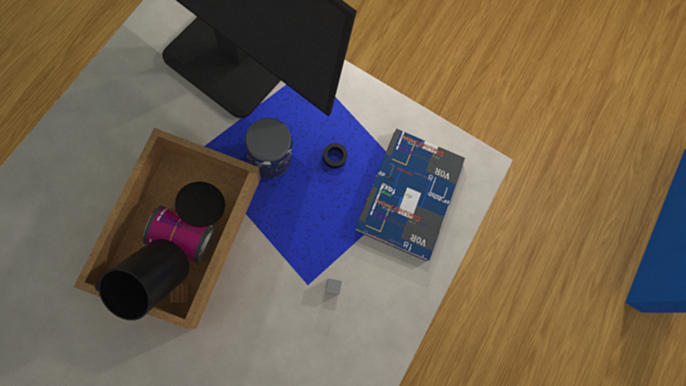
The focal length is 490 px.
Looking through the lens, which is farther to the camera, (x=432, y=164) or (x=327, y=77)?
(x=432, y=164)

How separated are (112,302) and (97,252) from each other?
0.328ft

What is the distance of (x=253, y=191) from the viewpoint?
915mm

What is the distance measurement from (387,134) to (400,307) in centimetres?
35.0

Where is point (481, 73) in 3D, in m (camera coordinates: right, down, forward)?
(0.554, -0.478, 1.936)

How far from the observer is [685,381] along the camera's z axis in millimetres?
1735

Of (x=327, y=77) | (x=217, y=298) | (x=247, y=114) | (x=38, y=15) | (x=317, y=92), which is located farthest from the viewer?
(x=38, y=15)

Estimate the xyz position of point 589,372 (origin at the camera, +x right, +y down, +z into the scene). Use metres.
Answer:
(0.865, 0.629, 1.700)

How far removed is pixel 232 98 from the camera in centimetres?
97.2

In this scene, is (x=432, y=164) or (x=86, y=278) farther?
(x=432, y=164)

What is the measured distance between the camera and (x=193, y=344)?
0.86m

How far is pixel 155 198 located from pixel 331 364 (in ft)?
1.47

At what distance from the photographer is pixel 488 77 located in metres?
1.94

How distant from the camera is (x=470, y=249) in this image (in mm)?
1754

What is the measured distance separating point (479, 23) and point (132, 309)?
175.2 centimetres

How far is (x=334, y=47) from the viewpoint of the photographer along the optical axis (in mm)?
671

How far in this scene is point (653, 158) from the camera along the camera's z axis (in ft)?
6.36
